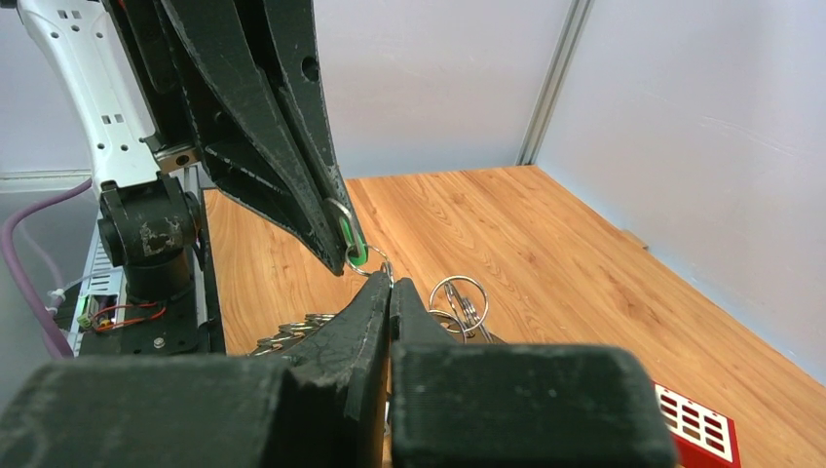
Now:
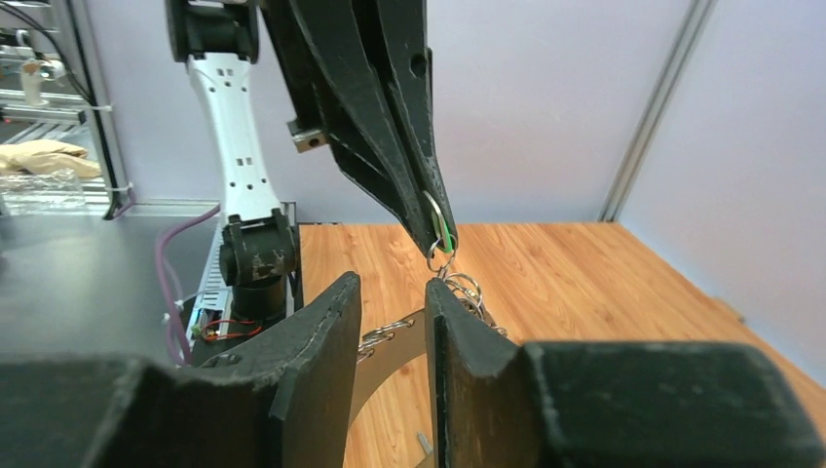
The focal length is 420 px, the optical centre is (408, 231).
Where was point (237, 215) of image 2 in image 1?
[111, 182]
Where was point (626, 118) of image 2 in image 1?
[539, 59]
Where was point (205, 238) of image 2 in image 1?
[85, 213]
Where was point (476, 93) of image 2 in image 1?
[387, 34]
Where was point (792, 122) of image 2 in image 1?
[686, 58]
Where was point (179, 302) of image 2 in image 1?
[59, 291]
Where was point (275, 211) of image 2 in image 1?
[161, 173]
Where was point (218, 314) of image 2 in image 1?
[112, 299]
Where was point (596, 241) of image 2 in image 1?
[516, 184]
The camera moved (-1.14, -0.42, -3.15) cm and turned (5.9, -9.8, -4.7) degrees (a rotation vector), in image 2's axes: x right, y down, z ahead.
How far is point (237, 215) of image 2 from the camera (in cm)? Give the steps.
In image 1: (111, 182)
Lens distortion: small
Corrected for the turn = (111, 182) rotated by (-5.9, 9.8, 4.7) degrees = (213, 209)
Parallax in x = 213 − 237 = -24 px
Pixels from centre = 213 − 408 = -195 px
Depth = (focal length × move right − pixels from centre × move ahead) ÷ parallax = (420 × (-1.14) − (-195) × (-3.15)) ÷ (-24) = (-478.8 − 614.25) ÷ (-24) = -1093.05 ÷ (-24) = 45.5 cm
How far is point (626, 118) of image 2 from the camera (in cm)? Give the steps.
In image 1: (539, 59)
Lens distortion: small
Corrected for the turn = (539, 59) rotated by (-5.9, 9.8, 4.7) degrees = (629, 112)
Parallax in y = 112 − 118 = -6 px, too small to triangulate
Depth ≈ 87.3 cm
